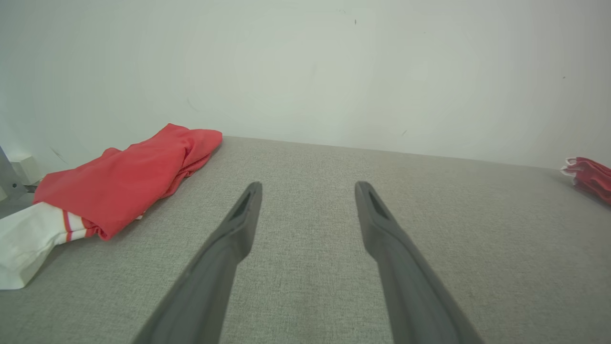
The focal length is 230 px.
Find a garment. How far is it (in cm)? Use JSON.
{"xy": [107, 190], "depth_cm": 23.1}
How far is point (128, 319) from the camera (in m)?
0.168
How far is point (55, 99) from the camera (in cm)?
58.5
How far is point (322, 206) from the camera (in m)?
0.289
